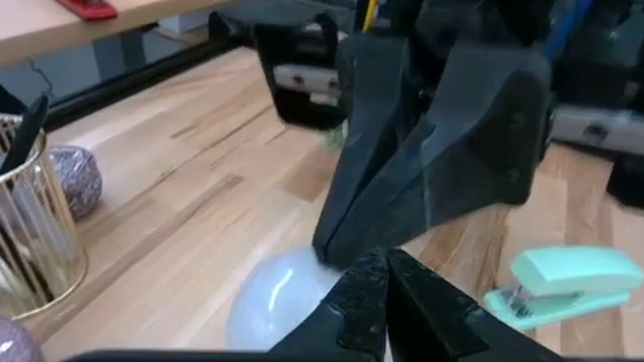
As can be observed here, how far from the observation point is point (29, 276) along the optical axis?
9.98 inches

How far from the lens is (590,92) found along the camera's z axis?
152 millimetres

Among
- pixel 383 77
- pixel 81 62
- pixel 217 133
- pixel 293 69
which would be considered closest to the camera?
pixel 383 77

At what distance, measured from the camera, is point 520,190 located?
6.13 inches

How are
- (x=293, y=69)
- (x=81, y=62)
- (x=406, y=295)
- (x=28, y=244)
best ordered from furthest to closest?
(x=81, y=62), (x=28, y=244), (x=293, y=69), (x=406, y=295)

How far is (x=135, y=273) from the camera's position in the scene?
0.954 feet

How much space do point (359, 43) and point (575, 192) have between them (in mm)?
360

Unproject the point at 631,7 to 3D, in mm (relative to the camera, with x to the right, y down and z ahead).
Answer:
(114, -64, 156)

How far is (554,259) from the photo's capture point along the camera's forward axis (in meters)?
0.274

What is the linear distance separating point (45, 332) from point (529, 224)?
0.374 metres

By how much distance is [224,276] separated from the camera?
29.7cm

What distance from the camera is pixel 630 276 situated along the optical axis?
0.290 metres

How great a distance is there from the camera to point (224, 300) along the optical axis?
11.05 inches

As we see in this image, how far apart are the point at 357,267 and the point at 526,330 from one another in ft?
0.820

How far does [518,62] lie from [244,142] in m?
0.329

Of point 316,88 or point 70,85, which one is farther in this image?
point 70,85

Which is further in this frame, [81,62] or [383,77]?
[81,62]

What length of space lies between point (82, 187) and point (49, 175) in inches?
2.87

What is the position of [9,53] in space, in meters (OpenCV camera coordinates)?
(-0.306, -0.125, 0.426)

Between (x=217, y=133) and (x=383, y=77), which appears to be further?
(x=217, y=133)

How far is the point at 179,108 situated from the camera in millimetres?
477

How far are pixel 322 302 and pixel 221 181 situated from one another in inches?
12.70

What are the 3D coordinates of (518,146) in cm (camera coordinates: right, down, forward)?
(6.7, -1.2, 14.5)
